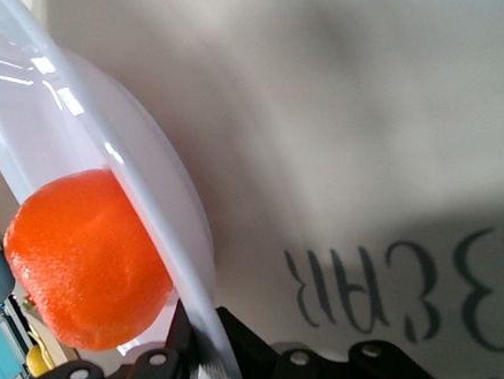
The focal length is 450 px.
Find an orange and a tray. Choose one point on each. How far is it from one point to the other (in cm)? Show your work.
Orange: at (86, 260), depth: about 15.1 cm
Tray: at (386, 53), depth: about 9.5 cm
Offset in the image plane: about 10.1 cm
Depth offset = 15.1 - 9.5 = 5.6 cm
Straight-line distance = sqrt(offset in the image plane^2 + depth offset^2) = sqrt(10.1^2 + 5.6^2) = 11.5 cm
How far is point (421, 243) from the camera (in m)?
0.108
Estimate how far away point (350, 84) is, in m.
0.106
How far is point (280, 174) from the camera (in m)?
0.139
